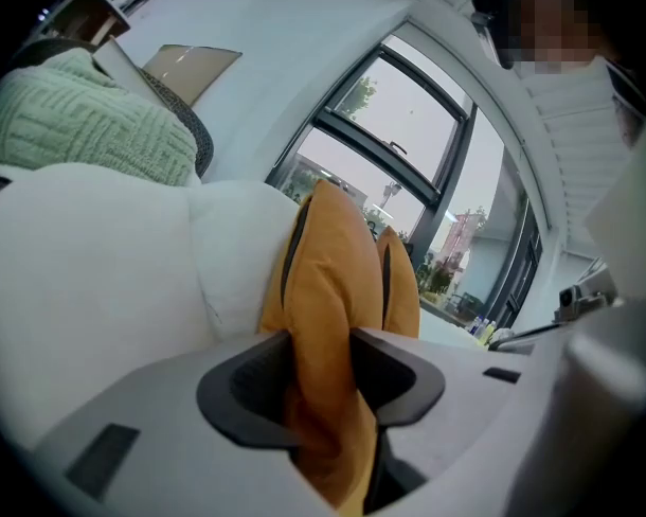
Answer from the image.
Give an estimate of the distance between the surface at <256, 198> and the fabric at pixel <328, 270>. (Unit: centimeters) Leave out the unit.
17.5
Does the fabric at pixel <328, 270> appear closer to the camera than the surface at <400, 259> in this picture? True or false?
True.
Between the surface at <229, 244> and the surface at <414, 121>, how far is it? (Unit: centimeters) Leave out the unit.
127.6
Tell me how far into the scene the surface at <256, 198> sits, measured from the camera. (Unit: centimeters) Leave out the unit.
20.6
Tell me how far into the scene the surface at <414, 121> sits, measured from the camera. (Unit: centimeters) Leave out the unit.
76.1
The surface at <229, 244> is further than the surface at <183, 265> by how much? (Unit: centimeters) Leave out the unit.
3.9
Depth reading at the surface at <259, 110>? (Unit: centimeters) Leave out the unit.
39.1
